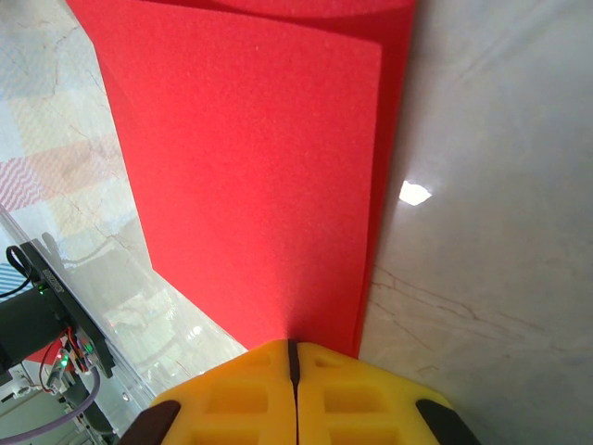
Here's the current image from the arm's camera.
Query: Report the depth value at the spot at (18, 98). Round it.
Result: 7 in, roughly.
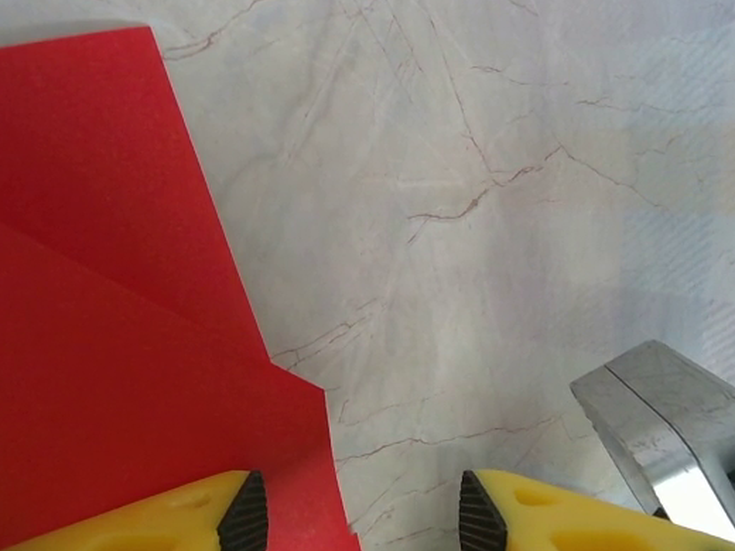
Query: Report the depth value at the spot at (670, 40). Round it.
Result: 8 in, roughly.
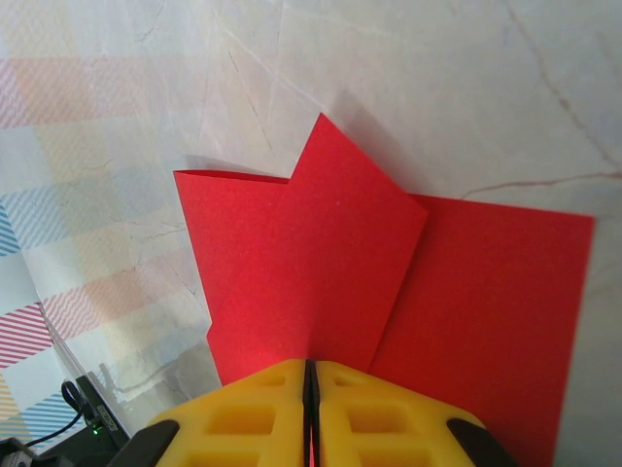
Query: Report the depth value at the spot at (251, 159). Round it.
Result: 3 in, roughly.
